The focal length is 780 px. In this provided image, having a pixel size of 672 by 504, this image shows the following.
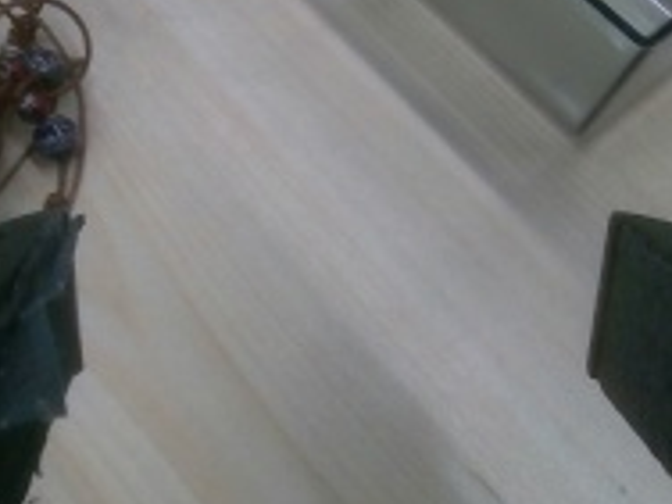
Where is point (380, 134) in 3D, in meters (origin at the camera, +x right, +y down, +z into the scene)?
(0.010, -0.026, 0.174)

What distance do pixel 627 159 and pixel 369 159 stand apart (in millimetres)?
57

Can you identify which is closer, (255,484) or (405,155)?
(255,484)

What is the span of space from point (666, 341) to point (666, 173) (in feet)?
0.321

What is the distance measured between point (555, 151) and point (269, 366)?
79 mm

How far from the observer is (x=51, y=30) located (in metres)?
0.176

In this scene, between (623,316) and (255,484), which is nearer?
(623,316)

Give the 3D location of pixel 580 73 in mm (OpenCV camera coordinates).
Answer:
(47, -35, 155)

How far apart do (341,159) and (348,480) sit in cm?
6.7

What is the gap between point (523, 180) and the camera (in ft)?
0.567

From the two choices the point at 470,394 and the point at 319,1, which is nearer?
the point at 470,394

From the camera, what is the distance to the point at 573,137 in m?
0.177

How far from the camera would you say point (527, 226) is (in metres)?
0.169

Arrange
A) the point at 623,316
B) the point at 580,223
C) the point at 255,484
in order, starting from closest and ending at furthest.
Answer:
the point at 623,316 < the point at 255,484 < the point at 580,223

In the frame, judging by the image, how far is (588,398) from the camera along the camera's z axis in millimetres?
158

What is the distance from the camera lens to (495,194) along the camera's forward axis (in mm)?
171

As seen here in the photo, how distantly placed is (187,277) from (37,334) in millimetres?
80

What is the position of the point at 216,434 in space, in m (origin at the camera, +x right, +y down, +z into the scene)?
(-0.023, 0.035, 0.150)

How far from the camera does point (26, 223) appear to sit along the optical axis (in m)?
0.088

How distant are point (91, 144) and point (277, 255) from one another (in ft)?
0.160

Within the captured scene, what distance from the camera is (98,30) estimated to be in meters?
0.177

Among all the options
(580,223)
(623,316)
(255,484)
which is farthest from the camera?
(580,223)

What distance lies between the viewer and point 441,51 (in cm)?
18.2
